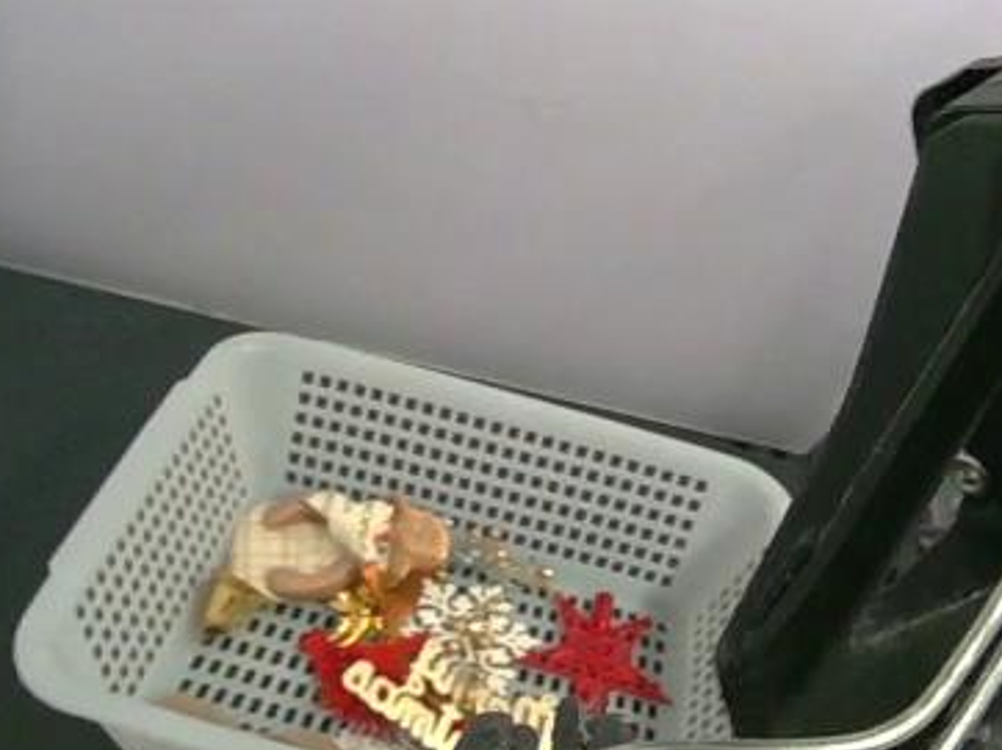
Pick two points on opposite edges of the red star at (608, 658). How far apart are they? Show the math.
Real size ≈ 7.2 cm
Edges: (562, 627), (668, 698)
Apparent size = √((668 - 562)² + (698 - 627)²) = 128 px
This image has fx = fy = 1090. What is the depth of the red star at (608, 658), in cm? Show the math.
Distance = focal length × real size / apparent size = 1090 × 7.2 / 128 = 61.3 cm
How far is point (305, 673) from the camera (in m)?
0.585
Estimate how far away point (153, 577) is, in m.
0.552
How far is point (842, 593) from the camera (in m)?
0.114
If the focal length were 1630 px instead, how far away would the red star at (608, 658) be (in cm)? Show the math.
Distance = focal length × real size / apparent size = 1630 × 7.2 / 128 = 91.7 cm
